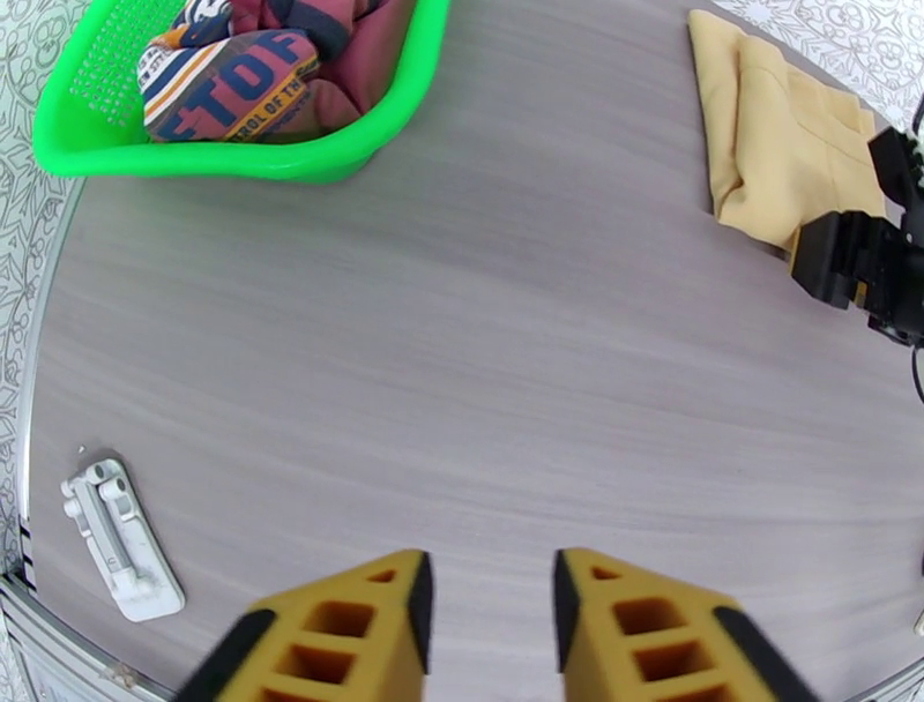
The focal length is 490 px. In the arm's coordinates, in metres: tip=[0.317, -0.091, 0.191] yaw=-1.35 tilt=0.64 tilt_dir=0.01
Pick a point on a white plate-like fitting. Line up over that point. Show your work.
White plate-like fitting: pixel (104, 508)
Going straight down, the gripper lands at: (431, 473)
Offset right in the picture ≈ -0.219 m
Offset up in the picture ≈ -0.039 m
Picture right, in the arm's axes = (cos(yaw), sin(yaw)) = (cos(-1.35), sin(-1.35)) = (0.219, -0.976)
Picture up, in the arm's axes = (-sin(yaw), cos(yaw)) = (0.976, 0.219)
Move = offset right × picture right + offset up × picture up = -0.219 × (0.219, -0.976) + (-0.039) × (0.976, 0.219) = (-0.086, 0.205) m
Target = tip + move = (0.317, -0.091) + (-0.086, 0.205) = (0.231, 0.114) m
Distance to move = √((-0.086)² + 0.205²) = 0.222 m
Lined up before the move (within 0.02 m)? 0.222 ≥ 0.02, so no
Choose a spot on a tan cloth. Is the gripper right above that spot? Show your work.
Tan cloth: pixel (787, 137)
Going straight down, the gripper lands at: (431, 473)
Offset right in the picture ≈ 0.285 m
Offset up in the picture ≈ 0.251 m
Picture right, in the arm's axes = (cos(yaw), sin(yaw)) = (cos(-1.35), sin(-1.35)) = (0.219, -0.976)
Picture up, in the arm's axes = (-sin(yaw), cos(yaw)) = (0.976, 0.219)
Move = offset right × picture right + offset up × picture up = 0.285 × (0.219, -0.976) + 0.251 × (0.976, 0.219) = (0.307, -0.223) m
Target = tip + move = (0.317, -0.091) + (0.307, -0.223) = (0.624, -0.314) m
Distance to move = √(0.307² + (-0.223)²) = 0.379 m
Lined up (within 0.02 m)? 0.379 ≥ 0.02, so no
